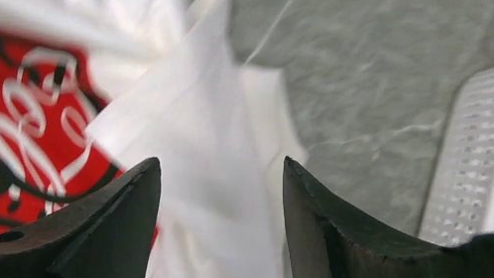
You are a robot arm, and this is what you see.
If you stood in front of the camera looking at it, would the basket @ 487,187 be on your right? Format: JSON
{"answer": "no"}
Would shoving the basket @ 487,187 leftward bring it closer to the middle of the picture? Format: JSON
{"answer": "yes"}
